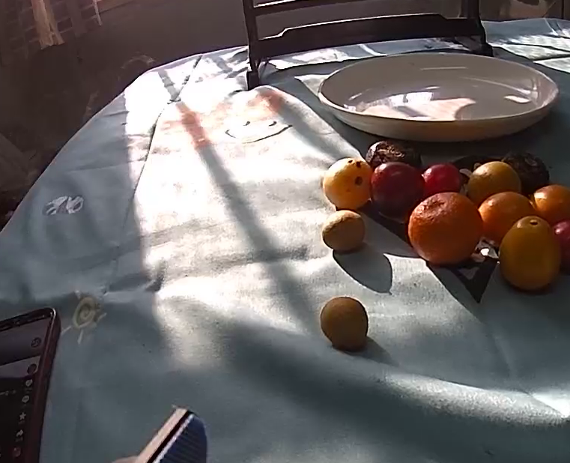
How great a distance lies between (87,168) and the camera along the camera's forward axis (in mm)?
491

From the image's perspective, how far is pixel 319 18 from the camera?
47.36 inches

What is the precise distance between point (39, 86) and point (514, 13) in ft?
4.861

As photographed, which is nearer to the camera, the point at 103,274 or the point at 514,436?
the point at 514,436

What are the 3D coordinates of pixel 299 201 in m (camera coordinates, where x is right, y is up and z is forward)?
(0.012, 0.023, 0.367)

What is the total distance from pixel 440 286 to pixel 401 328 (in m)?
0.039

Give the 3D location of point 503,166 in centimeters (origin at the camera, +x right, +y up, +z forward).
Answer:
(15.1, 4.9, 29.6)

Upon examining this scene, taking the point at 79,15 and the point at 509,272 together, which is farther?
the point at 79,15

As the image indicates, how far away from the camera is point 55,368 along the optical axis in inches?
10.81

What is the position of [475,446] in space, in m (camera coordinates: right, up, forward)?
(0.078, -0.091, 0.168)

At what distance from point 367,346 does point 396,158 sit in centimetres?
17.2

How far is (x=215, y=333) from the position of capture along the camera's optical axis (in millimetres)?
265

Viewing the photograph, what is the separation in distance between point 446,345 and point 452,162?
0.201 m

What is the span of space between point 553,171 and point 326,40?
44.5 centimetres

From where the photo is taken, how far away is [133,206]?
410 mm

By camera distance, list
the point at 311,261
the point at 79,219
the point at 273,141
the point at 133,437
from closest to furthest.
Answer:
1. the point at 133,437
2. the point at 311,261
3. the point at 79,219
4. the point at 273,141

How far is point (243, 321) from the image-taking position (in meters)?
0.266

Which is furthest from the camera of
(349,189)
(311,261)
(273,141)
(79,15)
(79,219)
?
(79,15)

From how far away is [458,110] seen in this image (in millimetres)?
450

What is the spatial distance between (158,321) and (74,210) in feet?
0.682

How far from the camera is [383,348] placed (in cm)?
23.4

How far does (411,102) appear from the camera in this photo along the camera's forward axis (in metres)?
0.484

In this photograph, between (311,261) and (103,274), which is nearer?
(311,261)
